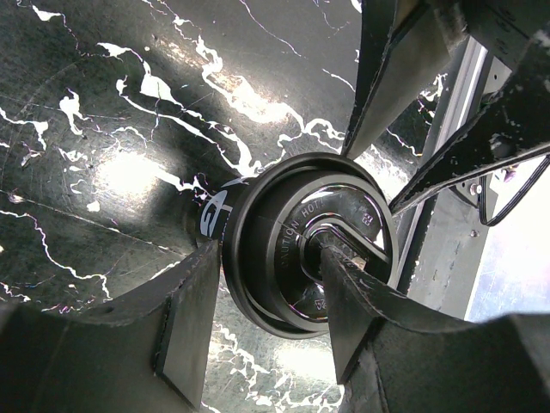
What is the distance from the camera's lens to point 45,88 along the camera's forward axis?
17.6 cm

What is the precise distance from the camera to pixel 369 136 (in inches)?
6.66

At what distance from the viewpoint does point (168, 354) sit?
0.073m

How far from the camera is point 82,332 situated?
1.71 inches

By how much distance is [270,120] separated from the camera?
250 millimetres

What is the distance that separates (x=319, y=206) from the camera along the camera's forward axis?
0.144 meters

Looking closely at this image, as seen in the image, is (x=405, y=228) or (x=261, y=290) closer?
(x=261, y=290)

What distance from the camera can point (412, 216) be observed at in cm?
35.3

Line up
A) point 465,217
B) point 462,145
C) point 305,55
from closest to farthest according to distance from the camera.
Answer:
point 462,145 → point 305,55 → point 465,217

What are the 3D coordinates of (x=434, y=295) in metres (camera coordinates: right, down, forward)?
(0.177, 0.096, 0.373)

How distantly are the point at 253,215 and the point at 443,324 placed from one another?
0.294 feet

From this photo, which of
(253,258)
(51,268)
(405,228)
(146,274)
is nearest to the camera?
(253,258)

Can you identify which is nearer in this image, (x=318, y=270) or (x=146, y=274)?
(x=318, y=270)

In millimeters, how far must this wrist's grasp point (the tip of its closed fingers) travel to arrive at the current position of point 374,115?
78

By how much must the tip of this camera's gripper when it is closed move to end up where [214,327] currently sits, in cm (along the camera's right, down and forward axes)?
(-4.2, 6.4, 8.8)

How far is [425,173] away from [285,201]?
5.9cm

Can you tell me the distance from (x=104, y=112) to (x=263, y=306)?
144 millimetres

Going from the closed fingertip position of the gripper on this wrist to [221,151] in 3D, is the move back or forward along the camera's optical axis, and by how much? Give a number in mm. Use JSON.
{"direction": "forward", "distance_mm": 82}

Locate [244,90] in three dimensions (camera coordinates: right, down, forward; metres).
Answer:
(-0.023, -0.084, 0.237)

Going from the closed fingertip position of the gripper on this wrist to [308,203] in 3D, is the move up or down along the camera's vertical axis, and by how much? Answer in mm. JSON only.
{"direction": "up", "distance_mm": 22}

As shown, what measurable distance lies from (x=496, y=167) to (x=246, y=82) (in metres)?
0.176

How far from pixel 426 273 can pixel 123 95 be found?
1.096 feet

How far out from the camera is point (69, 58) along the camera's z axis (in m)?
0.181

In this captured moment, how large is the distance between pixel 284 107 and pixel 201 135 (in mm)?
70

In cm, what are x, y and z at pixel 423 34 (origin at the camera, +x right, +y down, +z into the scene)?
(5.4, -6.4, 12.2)

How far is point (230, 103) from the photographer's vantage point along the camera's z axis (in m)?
0.232

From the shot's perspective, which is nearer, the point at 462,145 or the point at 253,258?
the point at 462,145
